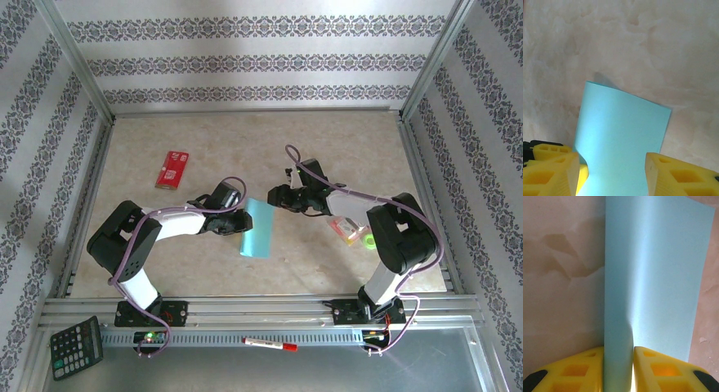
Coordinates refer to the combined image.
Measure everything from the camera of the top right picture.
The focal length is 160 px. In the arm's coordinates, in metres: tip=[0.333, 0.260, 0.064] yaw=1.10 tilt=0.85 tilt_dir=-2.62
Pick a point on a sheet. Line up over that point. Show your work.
Sheet: at (622, 134)
Where the gripper would land: (656, 141)
Offset right in the picture ≈ -0.034 m
Offset up in the picture ≈ 0.000 m
Picture right, in the arm's axes = (cos(yaw), sin(yaw)) = (cos(1.10), sin(1.10)) = (0.454, 0.891)
Picture up, in the arm's axes = (-sin(yaw), cos(yaw)) = (-0.891, 0.454)
Move = offset right × picture right + offset up × picture up = -0.034 × (0.454, 0.891) + 0.000 × (-0.891, 0.454) = (-0.015, -0.030) m
Target = tip + move = (0.333, 0.260) + (-0.015, -0.030) = (0.318, 0.230) m
Length of the move = √((-0.015)² + (-0.030)²) = 0.034 m
Lined up before the move (within 0.02 m)? 0.034 ≥ 0.02, so no
